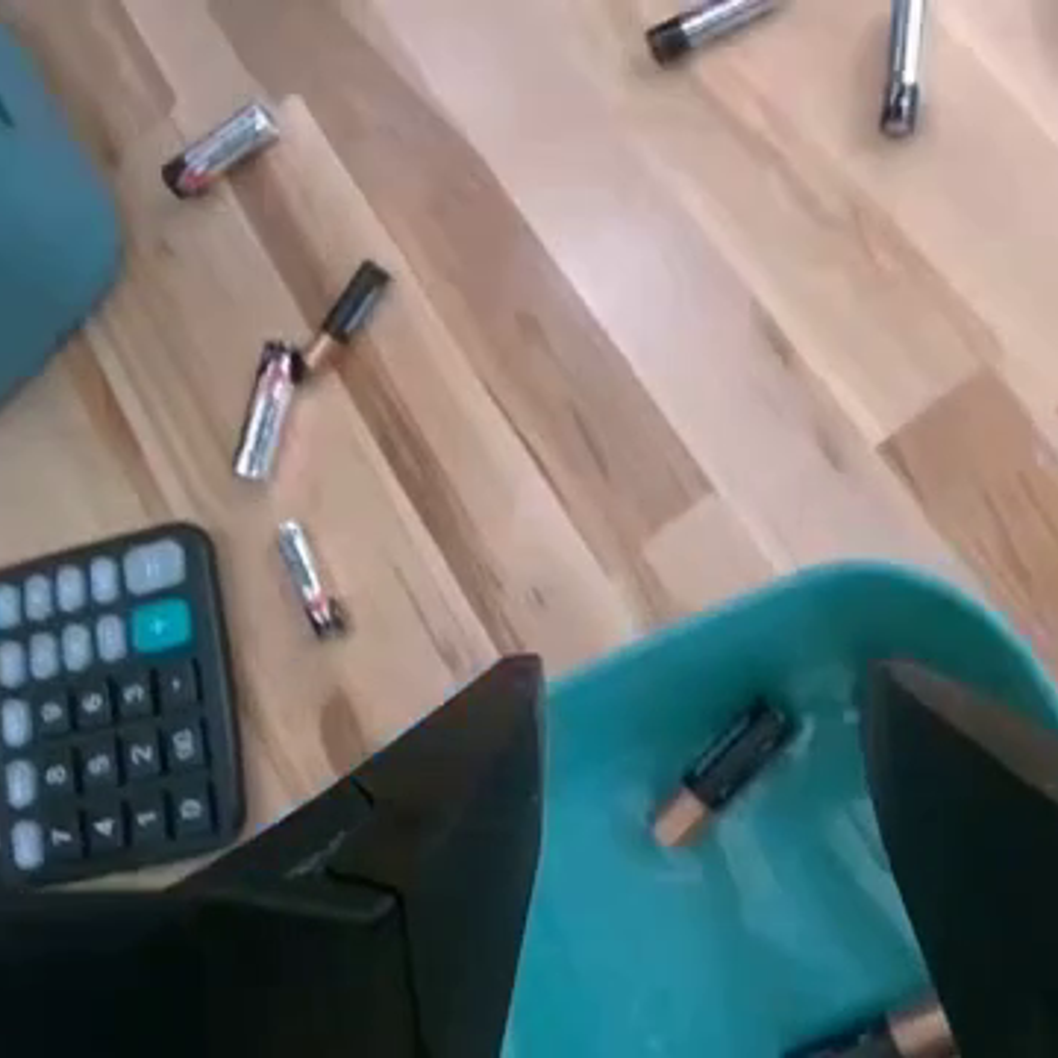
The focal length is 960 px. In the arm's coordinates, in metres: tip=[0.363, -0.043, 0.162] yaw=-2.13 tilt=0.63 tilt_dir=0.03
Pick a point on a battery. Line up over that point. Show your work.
Battery: at (245, 133)
Where the gripper would land: (895, 688)
Error right in the picture ≈ -0.233 m
Error up in the picture ≈ 0.210 m
Picture right, in the arm's axes = (cos(yaw), sin(yaw)) = (cos(-2.13), sin(-2.13)) = (-0.531, -0.848)
Picture up, in the arm's axes = (-sin(yaw), cos(yaw)) = (0.848, -0.531)
Move = error right × picture right + error up × picture up = -0.233 × (-0.531, -0.848) + 0.210 × (0.848, -0.531) = (0.302, 0.086) m
Target = tip + move = (0.363, -0.043) + (0.302, 0.086) = (0.665, 0.043) m
Length of the move = √(0.302² + 0.086²) = 0.314 m
Lined up before the move (within 0.02 m)? 0.314 ≥ 0.02, so no
